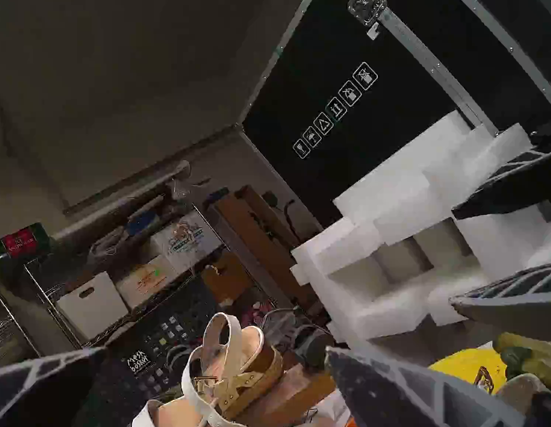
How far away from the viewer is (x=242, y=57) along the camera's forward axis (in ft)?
12.217

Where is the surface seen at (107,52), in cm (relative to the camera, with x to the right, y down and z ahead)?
(-125.3, -126.9, 261.0)

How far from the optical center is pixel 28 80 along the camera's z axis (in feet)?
7.443

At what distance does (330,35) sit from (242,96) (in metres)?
2.706

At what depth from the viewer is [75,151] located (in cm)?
266.2

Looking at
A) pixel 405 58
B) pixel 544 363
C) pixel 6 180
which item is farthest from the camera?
pixel 6 180

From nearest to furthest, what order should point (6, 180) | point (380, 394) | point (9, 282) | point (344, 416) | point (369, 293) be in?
point (380, 394) → point (344, 416) → point (369, 293) → point (9, 282) → point (6, 180)

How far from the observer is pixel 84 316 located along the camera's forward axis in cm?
184.7

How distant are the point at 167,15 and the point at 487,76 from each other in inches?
100.60

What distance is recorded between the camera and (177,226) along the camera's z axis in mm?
2420

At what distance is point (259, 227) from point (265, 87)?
5.762 ft

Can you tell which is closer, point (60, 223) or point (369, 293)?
point (369, 293)

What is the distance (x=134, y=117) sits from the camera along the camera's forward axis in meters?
3.087

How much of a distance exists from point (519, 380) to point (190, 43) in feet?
11.423

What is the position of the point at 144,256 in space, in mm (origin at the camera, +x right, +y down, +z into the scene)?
(-885, 286, 2373)

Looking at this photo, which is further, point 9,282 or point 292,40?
point 9,282

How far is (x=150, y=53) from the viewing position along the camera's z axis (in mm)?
2943

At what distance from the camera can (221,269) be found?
7.912 feet

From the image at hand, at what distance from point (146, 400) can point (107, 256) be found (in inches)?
66.08

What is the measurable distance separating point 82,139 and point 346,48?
2.356 meters

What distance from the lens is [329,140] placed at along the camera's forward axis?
144.9cm

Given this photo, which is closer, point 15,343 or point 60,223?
point 15,343

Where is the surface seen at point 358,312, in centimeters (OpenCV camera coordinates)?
(29.9, 34.2, 126.2)
